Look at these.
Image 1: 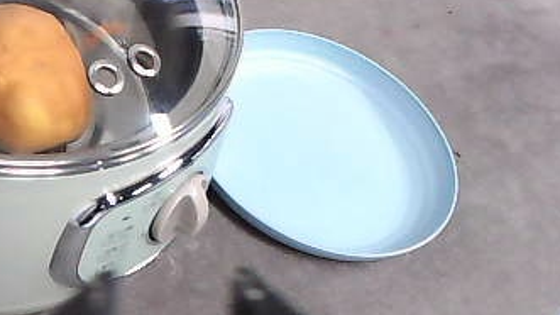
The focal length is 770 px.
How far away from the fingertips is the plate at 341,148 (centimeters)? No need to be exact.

43 cm

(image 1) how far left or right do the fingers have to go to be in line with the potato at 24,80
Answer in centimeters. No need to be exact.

left by 7 cm

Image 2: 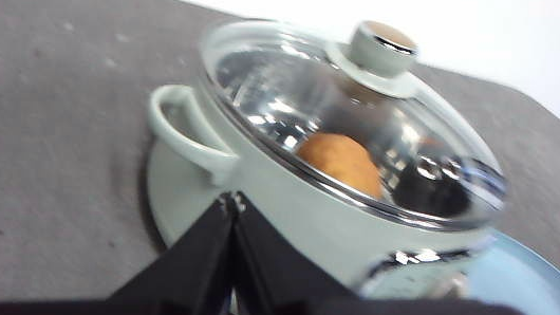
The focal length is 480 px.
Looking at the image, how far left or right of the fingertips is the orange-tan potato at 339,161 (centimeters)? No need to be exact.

right by 8 cm

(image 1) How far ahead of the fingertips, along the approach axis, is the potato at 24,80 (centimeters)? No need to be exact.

24 cm

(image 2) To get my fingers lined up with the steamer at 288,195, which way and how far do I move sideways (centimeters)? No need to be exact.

right by 3 cm

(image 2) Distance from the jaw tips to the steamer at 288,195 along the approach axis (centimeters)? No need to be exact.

11 cm

